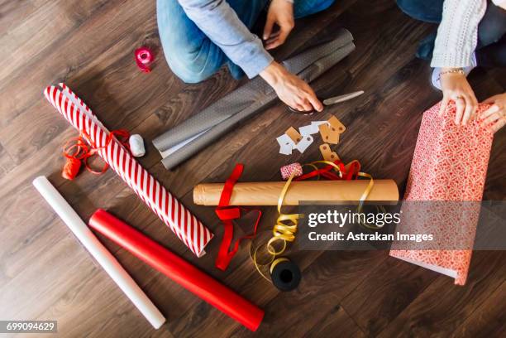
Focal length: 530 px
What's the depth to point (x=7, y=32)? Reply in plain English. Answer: The distance between the lens and point (x=7, y=32) is 1886 millimeters.
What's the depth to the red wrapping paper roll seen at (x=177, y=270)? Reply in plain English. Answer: The distance between the lens and the red wrapping paper roll seen at (x=177, y=270) is 1682 millimeters.
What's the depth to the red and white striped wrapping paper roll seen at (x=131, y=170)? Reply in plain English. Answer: The distance between the lens and the red and white striped wrapping paper roll seen at (x=131, y=170) is 1717 millimeters.
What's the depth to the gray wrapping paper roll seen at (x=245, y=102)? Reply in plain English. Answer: The distance between the lens and the gray wrapping paper roll seen at (x=245, y=102) is 1757 millimeters.
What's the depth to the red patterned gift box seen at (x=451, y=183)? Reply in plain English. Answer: The distance between the lens and the red patterned gift box seen at (x=451, y=183) is 1597 millimeters.
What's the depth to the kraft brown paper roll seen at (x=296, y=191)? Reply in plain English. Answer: The distance between the lens and the kraft brown paper roll seen at (x=296, y=191) is 1665 millimeters.
